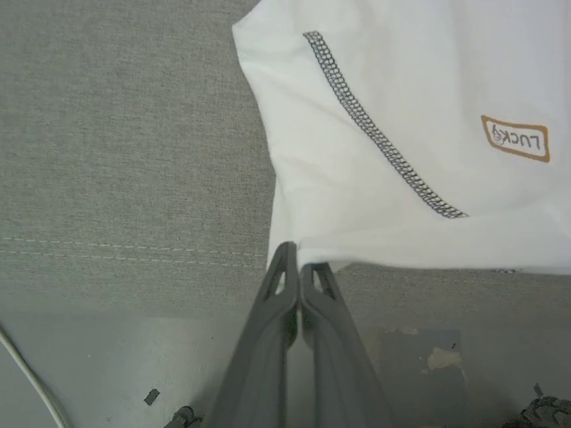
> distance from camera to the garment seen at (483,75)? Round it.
7 in
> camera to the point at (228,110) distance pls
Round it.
7 in
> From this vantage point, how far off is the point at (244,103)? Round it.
7 in
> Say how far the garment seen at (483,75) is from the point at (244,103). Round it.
6 in
